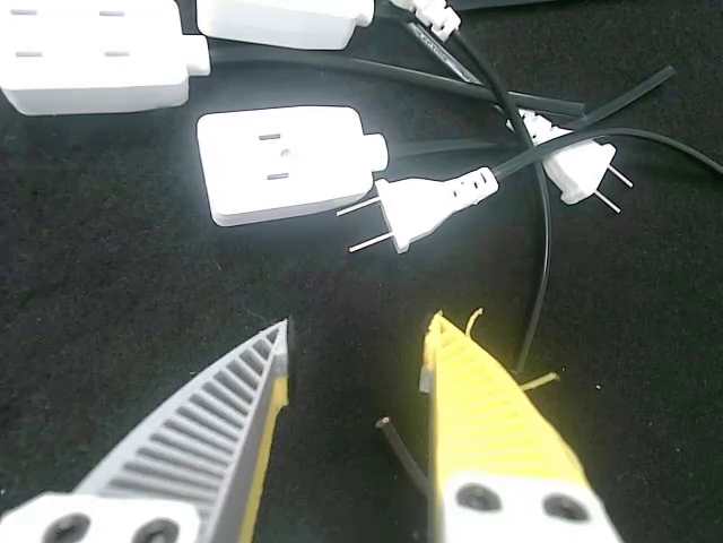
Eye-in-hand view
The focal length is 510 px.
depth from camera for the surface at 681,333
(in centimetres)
Around 19.6 cm.
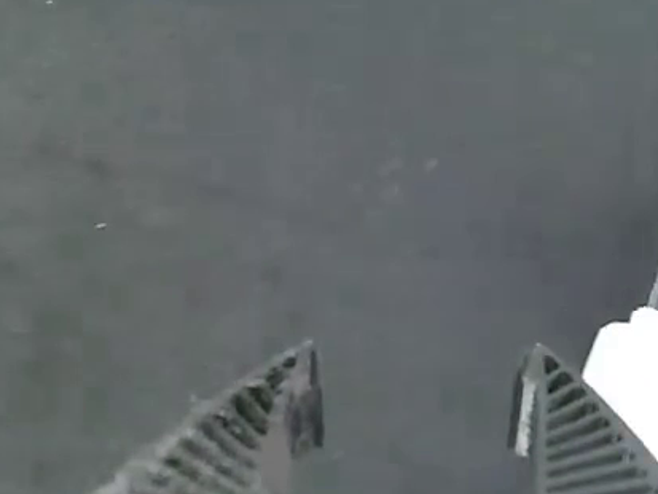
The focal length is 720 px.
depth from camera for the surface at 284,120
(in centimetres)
Around 24.5 cm.
